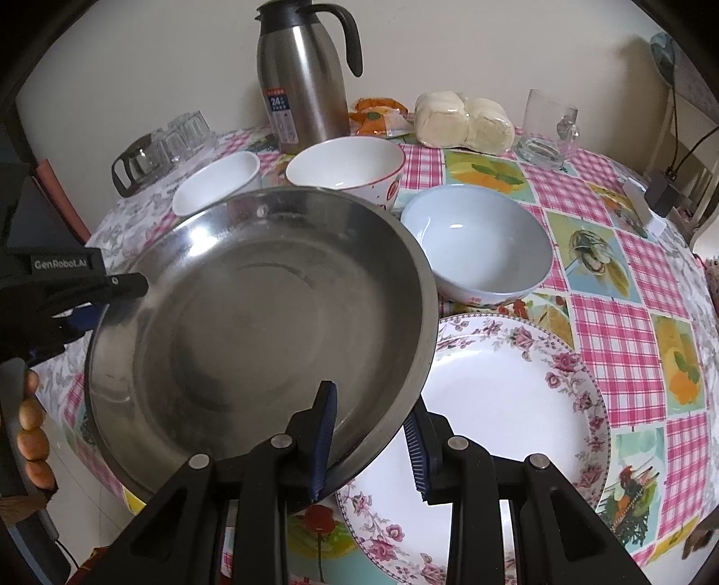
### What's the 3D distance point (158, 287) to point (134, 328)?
3.8 cm

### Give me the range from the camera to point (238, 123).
49.2 cm

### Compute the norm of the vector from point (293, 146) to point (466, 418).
41.9 cm

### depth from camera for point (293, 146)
35.6 cm

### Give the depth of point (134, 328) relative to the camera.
15.3 cm

